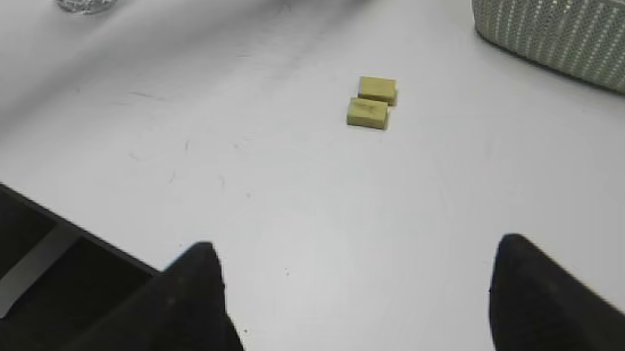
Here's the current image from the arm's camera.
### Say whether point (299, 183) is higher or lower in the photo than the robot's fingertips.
higher

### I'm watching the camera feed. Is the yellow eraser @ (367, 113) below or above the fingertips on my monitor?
above

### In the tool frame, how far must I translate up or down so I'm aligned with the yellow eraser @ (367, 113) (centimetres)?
7.2 cm down

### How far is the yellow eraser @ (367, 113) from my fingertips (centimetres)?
32.9 cm

